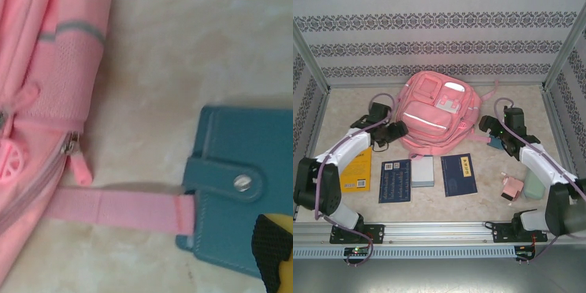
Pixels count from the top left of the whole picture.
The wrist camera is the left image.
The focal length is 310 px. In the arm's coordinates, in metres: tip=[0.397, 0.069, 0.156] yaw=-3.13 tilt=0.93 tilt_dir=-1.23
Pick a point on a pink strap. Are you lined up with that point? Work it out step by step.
Pink strap: pixel (118, 204)
Spot straight below the gripper: (183, 239)
Error right in the picture: about -0.047 m
Error up in the picture: about 0.026 m
Picture right, in the arm's axes = (cos(yaw), sin(yaw)) = (cos(-3.13), sin(-3.13)) = (-1.000, -0.012)
Picture up, in the arm's axes = (-sin(yaw), cos(yaw)) = (0.012, -1.000)
Move = error right * picture right + error up * picture up = -0.047 * (-1.000, -0.012) + 0.026 * (0.012, -1.000) = (0.047, -0.025) m
New position = tip + move = (0.397, 0.069) + (0.047, -0.025) = (0.444, 0.044) m
Length of the move = sqrt(0.047^2 + (-0.025)^2) = 0.053 m
Lined up (within 0.02 m)? 0.053 >= 0.02, so no
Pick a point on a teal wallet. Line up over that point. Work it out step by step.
Teal wallet: pixel (260, 172)
Spot straight below the gripper: (183, 239)
Error right in the picture: about 0.053 m
Error up in the picture: about 0.037 m
Picture right, in the arm's axes = (cos(yaw), sin(yaw)) = (cos(-3.13), sin(-3.13)) = (-1.000, -0.012)
Picture up, in the arm's axes = (-sin(yaw), cos(yaw)) = (0.012, -1.000)
Move = error right * picture right + error up * picture up = 0.053 * (-1.000, -0.012) + 0.037 * (0.012, -1.000) = (-0.053, -0.038) m
New position = tip + move = (0.397, 0.069) + (-0.053, -0.038) = (0.344, 0.031) m
Length of the move = sqrt((-0.053)^2 + (-0.038)^2) = 0.065 m
Already lined up (within 0.02 m)? 0.065 >= 0.02, so no
